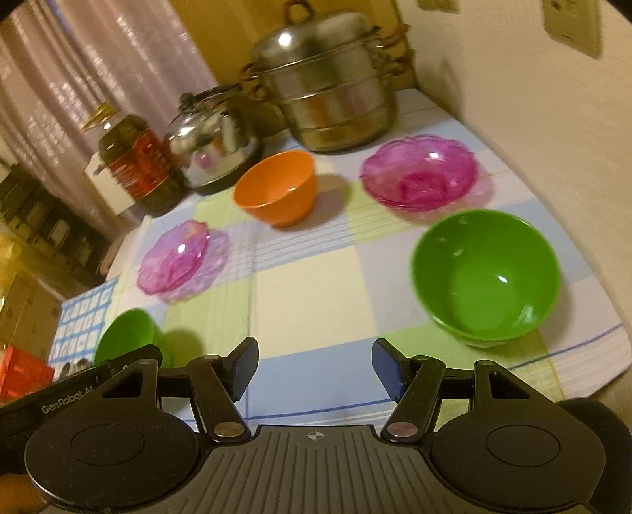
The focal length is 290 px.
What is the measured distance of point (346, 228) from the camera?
460mm

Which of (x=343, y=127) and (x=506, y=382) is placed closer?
(x=506, y=382)

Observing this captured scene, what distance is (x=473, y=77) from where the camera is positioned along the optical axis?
15.76 inches

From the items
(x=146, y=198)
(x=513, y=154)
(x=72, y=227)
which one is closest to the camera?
(x=513, y=154)

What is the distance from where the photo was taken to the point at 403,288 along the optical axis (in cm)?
35.9

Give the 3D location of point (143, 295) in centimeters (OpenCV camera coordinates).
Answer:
(-36.0, 5.6, 56.2)

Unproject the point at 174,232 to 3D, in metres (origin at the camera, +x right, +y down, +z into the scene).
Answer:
(-0.300, -0.080, 0.599)

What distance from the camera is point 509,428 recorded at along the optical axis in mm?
49

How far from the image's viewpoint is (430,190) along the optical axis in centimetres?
43.1

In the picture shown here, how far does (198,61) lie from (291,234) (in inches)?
59.22

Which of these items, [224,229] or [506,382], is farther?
[224,229]

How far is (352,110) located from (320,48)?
0.139 meters

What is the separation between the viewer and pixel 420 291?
262mm

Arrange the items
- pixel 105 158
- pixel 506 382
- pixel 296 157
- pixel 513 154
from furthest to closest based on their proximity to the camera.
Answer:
pixel 105 158 → pixel 296 157 → pixel 513 154 → pixel 506 382

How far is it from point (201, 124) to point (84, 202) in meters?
1.959

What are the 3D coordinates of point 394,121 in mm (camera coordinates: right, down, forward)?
(183, -327, 583)

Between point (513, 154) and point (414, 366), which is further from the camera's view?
point (513, 154)

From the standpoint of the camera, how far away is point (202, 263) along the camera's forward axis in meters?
0.549

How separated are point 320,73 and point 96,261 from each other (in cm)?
244.6

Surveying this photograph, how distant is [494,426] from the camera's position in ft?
0.167

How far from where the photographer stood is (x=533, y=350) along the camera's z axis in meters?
0.245

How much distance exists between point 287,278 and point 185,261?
0.260 m

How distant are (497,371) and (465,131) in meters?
0.588
